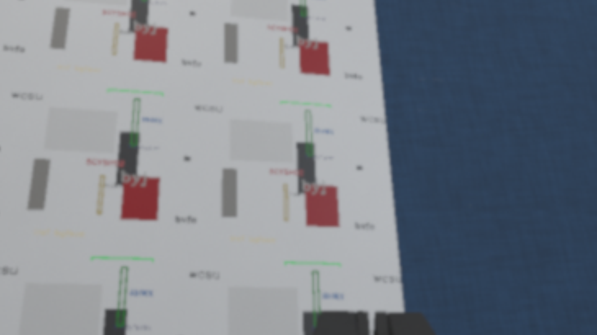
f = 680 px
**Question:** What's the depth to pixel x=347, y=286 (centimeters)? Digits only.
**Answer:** 24.2

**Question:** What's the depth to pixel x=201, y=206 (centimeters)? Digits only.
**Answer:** 24.4

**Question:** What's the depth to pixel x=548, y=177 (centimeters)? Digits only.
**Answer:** 27.9

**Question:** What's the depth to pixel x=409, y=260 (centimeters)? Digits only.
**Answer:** 25.1

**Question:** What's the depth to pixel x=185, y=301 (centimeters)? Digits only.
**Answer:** 22.9

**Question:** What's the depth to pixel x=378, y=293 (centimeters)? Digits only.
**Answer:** 24.3

